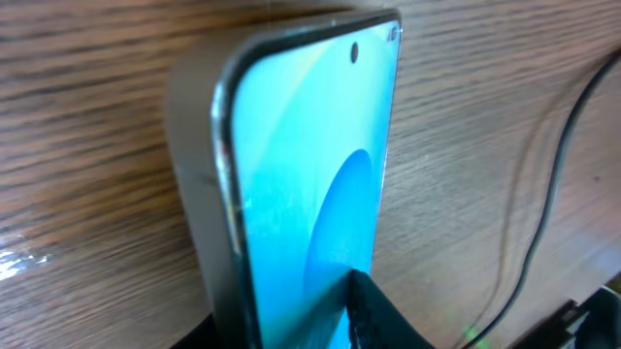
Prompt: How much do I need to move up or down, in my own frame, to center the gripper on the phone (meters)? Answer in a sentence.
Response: Move 0.061 m up.

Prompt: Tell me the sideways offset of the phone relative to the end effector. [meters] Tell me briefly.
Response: Estimate: 0.005 m left.

